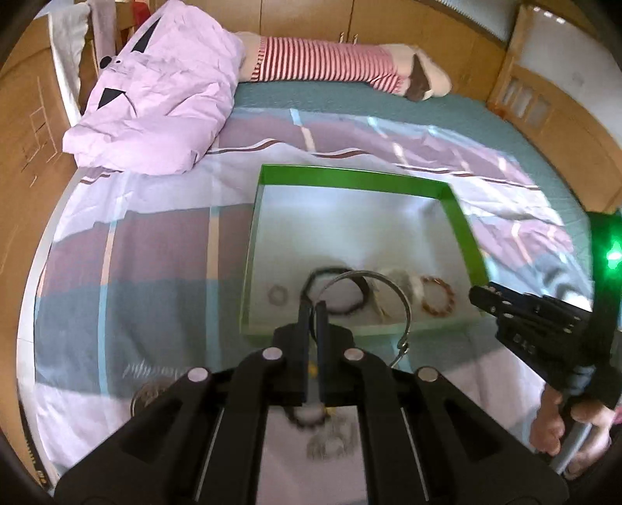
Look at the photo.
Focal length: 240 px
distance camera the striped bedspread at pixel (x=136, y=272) Roughly 0.257 m.
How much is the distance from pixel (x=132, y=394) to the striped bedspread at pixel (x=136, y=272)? Roughly 0.160 m.
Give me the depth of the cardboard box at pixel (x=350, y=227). Roughly 0.332 m.
